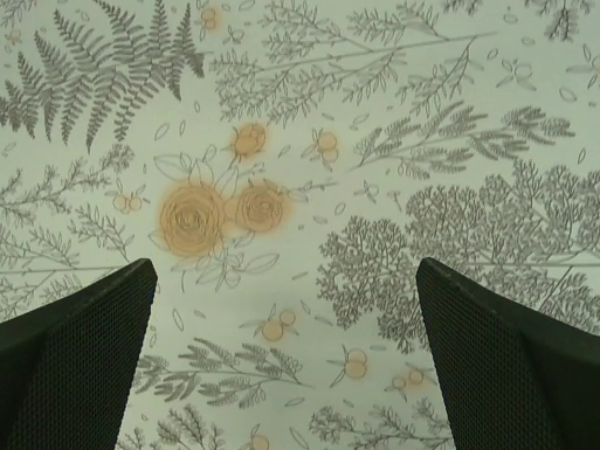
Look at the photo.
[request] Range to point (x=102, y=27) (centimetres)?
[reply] Around 28.6 cm.
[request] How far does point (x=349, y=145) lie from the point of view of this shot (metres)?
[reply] Around 0.248 m.
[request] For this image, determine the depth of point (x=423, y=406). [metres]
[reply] Around 0.231 m.
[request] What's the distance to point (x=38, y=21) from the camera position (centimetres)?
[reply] Around 29.6 cm.
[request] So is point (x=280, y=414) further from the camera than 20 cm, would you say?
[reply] Yep.
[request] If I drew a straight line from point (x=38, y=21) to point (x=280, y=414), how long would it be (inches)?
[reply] Around 11.5 in.
